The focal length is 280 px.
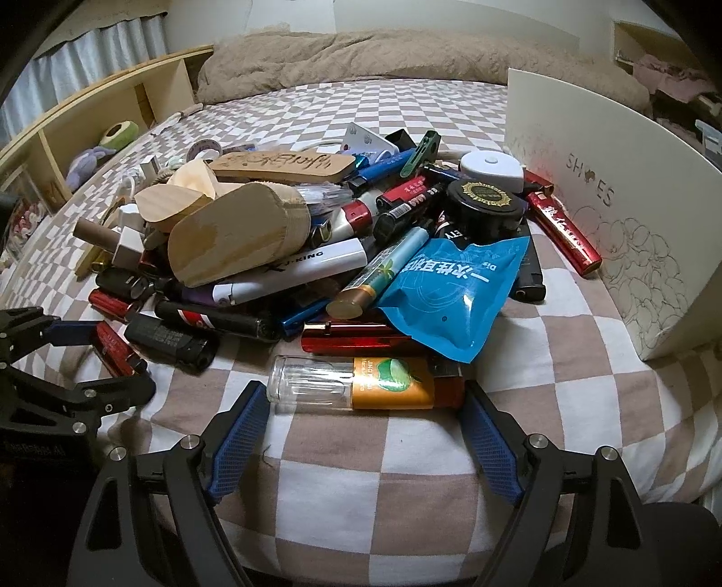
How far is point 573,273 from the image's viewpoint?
14.4cm

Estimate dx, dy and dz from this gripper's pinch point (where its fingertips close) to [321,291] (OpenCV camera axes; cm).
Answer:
(-2.2, -4.6, 0.9)

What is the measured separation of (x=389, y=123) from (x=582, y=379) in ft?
1.347

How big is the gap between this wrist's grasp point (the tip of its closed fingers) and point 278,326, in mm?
52

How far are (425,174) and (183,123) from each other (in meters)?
0.912

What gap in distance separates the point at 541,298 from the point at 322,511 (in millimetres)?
148

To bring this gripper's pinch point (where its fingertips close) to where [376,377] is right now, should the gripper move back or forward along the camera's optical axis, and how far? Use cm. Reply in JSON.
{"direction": "back", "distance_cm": 2.1}

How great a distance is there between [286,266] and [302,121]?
435mm

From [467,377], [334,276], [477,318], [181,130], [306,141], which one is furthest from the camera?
[181,130]

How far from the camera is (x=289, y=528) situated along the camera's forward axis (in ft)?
0.273

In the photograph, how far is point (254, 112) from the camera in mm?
537

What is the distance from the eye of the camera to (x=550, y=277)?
143 millimetres

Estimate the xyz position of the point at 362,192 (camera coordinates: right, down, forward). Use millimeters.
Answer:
(-1, -85, 189)

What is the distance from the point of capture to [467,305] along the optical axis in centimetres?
9.2

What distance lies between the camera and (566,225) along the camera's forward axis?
155mm

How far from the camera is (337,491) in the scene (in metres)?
0.090

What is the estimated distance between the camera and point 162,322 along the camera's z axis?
136 mm

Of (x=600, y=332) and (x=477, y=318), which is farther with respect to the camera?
(x=600, y=332)

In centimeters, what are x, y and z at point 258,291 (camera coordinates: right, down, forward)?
(-4.9, -0.9, 12.3)

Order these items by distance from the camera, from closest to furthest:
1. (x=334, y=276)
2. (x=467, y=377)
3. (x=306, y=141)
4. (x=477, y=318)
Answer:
(x=477, y=318)
(x=467, y=377)
(x=334, y=276)
(x=306, y=141)

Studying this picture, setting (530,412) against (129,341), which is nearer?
(530,412)

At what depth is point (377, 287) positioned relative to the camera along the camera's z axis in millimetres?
119

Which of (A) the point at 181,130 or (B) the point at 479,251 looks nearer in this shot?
(B) the point at 479,251

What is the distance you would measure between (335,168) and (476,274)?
0.140 m

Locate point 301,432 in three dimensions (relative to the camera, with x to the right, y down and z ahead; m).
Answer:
(-0.026, 0.050, 0.104)

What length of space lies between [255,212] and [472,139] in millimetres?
327

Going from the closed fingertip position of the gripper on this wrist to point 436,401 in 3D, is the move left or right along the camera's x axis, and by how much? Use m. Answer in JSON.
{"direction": "right", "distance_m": 0.027}
